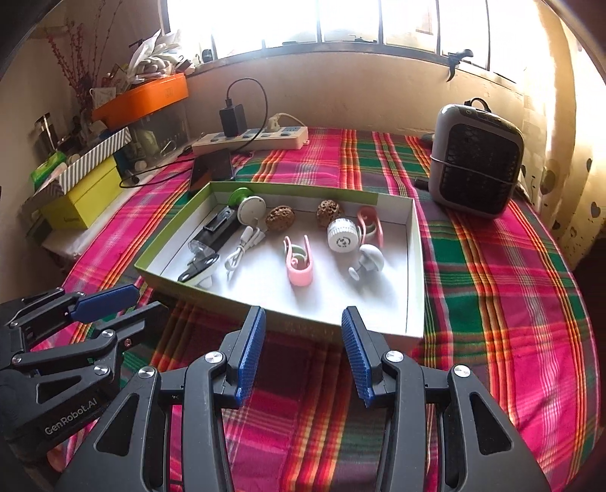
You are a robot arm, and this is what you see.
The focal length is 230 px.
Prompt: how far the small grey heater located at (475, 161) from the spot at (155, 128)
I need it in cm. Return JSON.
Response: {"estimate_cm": 64.7}

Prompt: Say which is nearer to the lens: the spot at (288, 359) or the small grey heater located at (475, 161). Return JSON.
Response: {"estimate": "spot at (288, 359)"}

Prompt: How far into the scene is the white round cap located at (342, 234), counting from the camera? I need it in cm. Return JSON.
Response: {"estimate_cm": 20.0}

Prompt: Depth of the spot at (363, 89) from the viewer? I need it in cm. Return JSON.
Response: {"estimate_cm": 42.8}

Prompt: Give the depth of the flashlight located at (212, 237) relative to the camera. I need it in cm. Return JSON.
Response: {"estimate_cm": 21.7}

